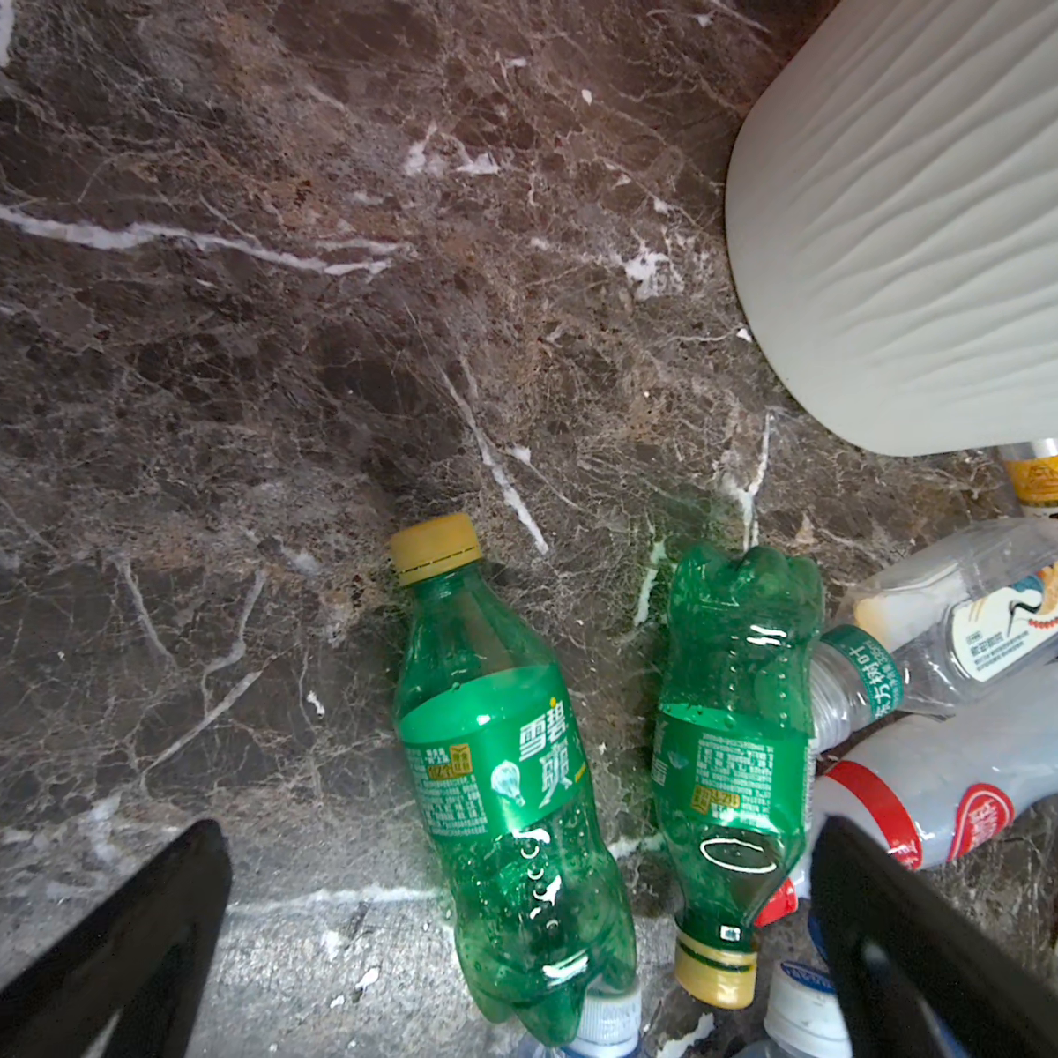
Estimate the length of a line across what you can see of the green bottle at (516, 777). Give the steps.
Physical size ≈ 5.6 cm
Edge pixels: (419, 804), (586, 759)
Size in the image = √((586 - 419)² + (804 - 759)²) = 173 px
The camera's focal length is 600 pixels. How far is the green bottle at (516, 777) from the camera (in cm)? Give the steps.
Depth = focal length · physical size / size in the image = 600 · 5.6 / 173 = 19.4 cm
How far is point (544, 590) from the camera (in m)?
0.259
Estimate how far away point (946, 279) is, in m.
0.222
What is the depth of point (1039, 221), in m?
0.190
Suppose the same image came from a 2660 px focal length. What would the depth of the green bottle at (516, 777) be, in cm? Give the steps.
Depth = focal length · physical size / size in the image = 2660 · 5.6 / 173 = 86.1 cm
